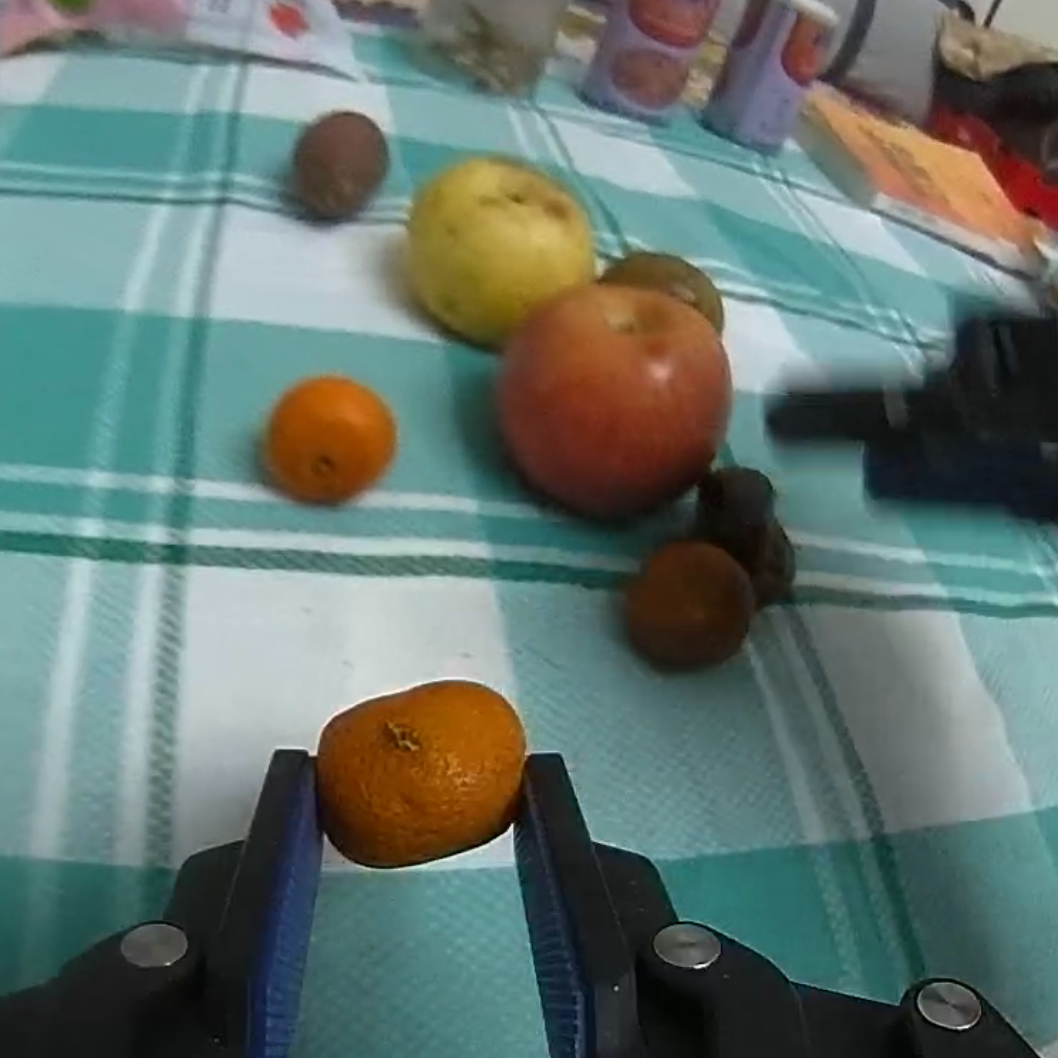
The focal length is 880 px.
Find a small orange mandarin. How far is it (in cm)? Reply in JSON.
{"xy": [418, 772], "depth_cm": 11.1}
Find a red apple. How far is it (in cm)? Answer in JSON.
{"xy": [615, 398], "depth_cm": 21.5}
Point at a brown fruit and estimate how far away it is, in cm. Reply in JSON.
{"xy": [687, 603], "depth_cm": 20.4}
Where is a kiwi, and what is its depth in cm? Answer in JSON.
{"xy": [342, 164], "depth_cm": 30.9}
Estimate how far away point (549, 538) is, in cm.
23.8
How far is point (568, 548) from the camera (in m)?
0.238
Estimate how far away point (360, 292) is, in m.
0.297
